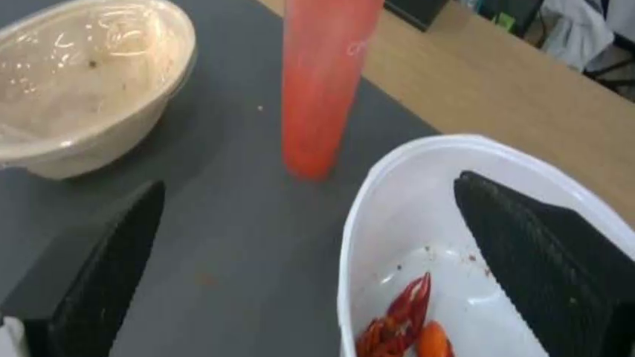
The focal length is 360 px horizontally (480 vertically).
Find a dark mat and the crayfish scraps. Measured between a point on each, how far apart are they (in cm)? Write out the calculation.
Dark mat: at (219, 297), depth: about 29.3 cm
Crayfish scraps: at (397, 333), depth: about 27.2 cm
Gap across the image: about 13.9 cm
Depth gap = 29.3 - 27.2 = 2.1 cm
Total distance = sqrt(gap across the image^2 + depth gap^2) = sqrt(13.9^2 + 2.1^2) = 14.1 cm
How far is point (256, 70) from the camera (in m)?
0.44
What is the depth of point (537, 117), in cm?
46.5
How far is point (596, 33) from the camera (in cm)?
151.3
